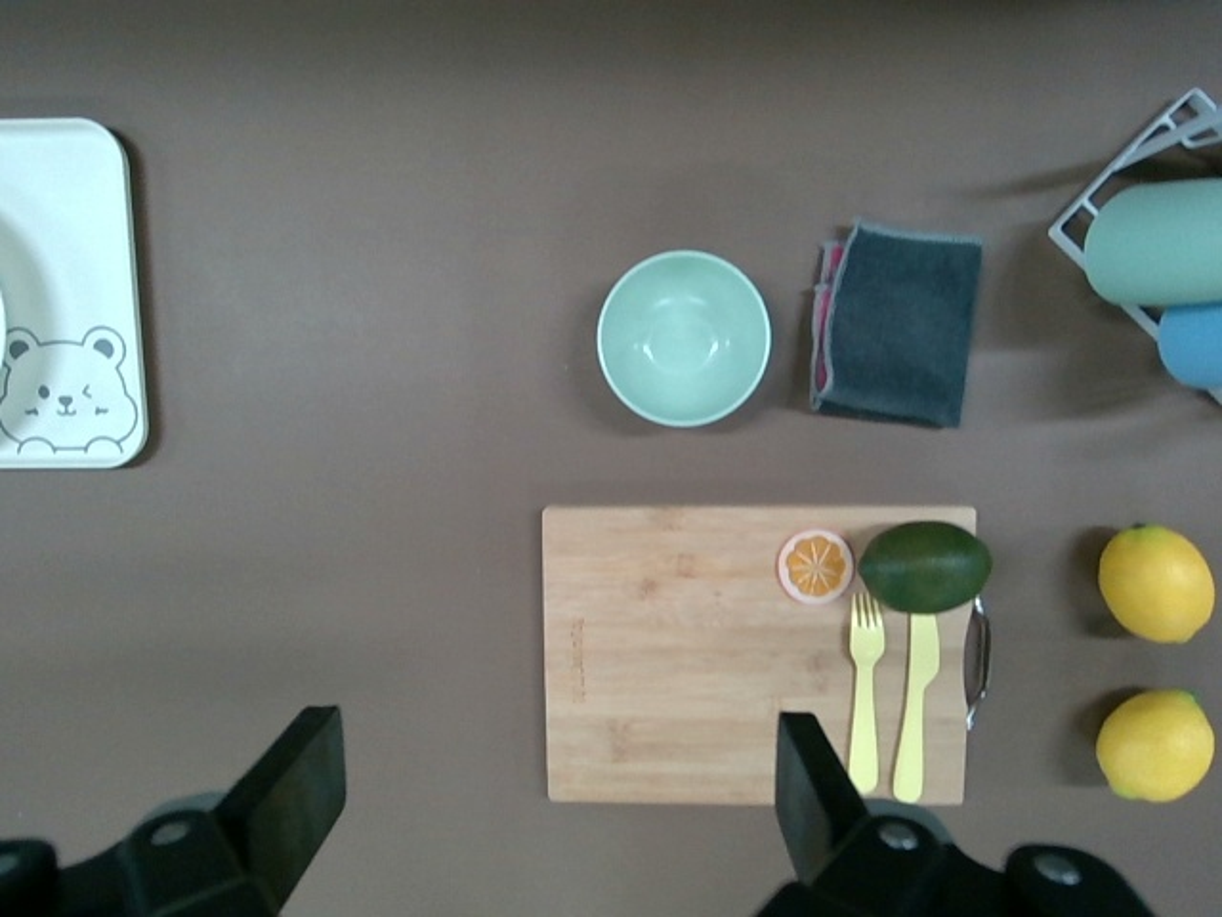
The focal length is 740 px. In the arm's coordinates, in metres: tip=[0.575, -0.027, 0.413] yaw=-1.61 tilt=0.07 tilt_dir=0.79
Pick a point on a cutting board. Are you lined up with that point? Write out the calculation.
Cutting board: at (680, 648)
Where the gripper would land: (625, 504)
Gap right in the picture ≈ 0.041 m
Gap up in the picture ≈ -0.112 m
Picture right, in the arm's axes = (cos(yaw), sin(yaw)) = (cos(-1.61), sin(-1.61)) = (-0.039, -0.999)
Picture up, in the arm's axes = (-sin(yaw), cos(yaw)) = (0.999, -0.039)
Move = gap right × picture right + gap up × picture up = 0.041 × (-0.039, -0.999) + (-0.112) × (0.999, -0.039) = (-0.113, -0.037) m
Goal = tip + move = (0.575, -0.027) + (-0.113, -0.037) = (0.462, -0.064) m
Length of the move = √((-0.113)² + (-0.037)²) = 0.119 m
Lined up (within 0.02 m)? 0.119 ≥ 0.02, so no
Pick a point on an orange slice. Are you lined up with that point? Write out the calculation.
Orange slice: at (816, 564)
Where the gripper would land: (625, 504)
Gap right in the picture ≈ 0.144 m
Gap up in the picture ≈ -0.045 m
Picture right, in the arm's axes = (cos(yaw), sin(yaw)) = (cos(-1.61), sin(-1.61)) = (-0.039, -0.999)
Picture up, in the arm's axes = (-sin(yaw), cos(yaw)) = (0.999, -0.039)
Move = gap right × picture right + gap up × picture up = 0.144 × (-0.039, -0.999) + (-0.045) × (0.999, -0.039) = (-0.051, -0.142) m
Goal = tip + move = (0.575, -0.027) + (-0.051, -0.142) = (0.524, -0.169) m
Length of the move = √((-0.051)² + (-0.142)²) = 0.151 m
Lined up (within 0.02 m)? 0.151 ≥ 0.02, so no
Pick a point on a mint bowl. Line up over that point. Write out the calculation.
Mint bowl: at (684, 333)
Where the gripper would land: (625, 504)
Gap right in the picture ≈ 0.045 m
Gap up in the picture ≈ 0.128 m
Picture right, in the arm's axes = (cos(yaw), sin(yaw)) = (cos(-1.61), sin(-1.61)) = (-0.039, -0.999)
Picture up, in the arm's axes = (-sin(yaw), cos(yaw)) = (0.999, -0.039)
Move = gap right × picture right + gap up × picture up = 0.045 × (-0.039, -0.999) + 0.128 × (0.999, -0.039) = (0.126, -0.050) m
Goal = tip + move = (0.575, -0.027) + (0.126, -0.050) = (0.701, -0.077) m
Length of the move = √(0.126² + (-0.050)²) = 0.136 m
Lined up already (within 0.02 m)? 0.136 ≥ 0.02, so no
